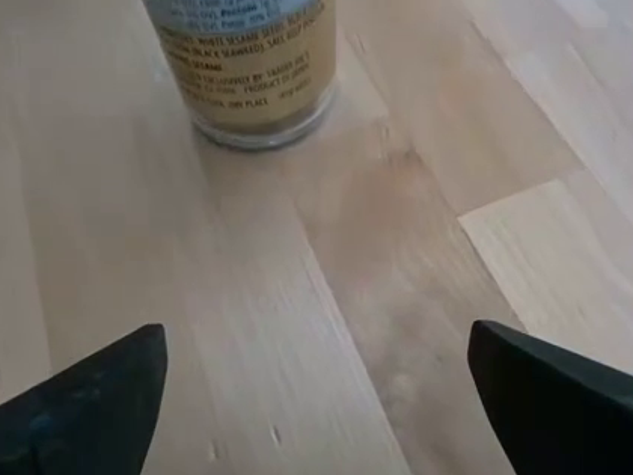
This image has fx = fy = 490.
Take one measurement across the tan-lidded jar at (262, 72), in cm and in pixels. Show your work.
True size ≈ 5.6 cm
Edge pixels: (174, 72), (333, 72)
Apparent size = 333 - 174 = 159 px
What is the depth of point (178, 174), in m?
0.185
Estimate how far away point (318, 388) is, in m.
0.146
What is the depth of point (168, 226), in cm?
17.6
